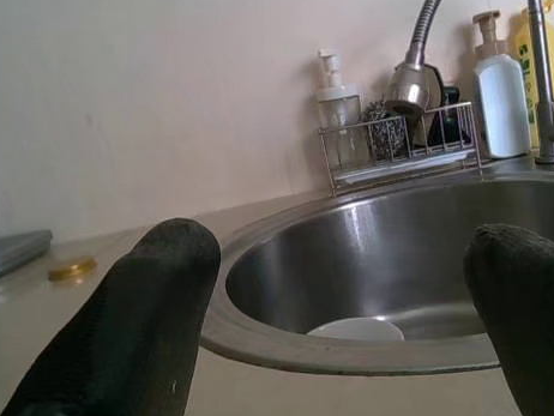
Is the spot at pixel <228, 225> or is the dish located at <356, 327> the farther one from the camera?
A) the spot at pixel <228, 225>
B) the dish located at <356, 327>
A
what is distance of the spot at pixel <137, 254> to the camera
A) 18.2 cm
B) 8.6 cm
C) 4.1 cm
B
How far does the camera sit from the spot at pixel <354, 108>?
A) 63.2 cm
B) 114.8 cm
A
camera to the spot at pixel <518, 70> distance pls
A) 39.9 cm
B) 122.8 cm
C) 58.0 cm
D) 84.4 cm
C
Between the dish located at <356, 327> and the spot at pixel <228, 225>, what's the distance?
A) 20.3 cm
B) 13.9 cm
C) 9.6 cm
A
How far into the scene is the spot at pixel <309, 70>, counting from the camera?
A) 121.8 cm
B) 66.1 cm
B
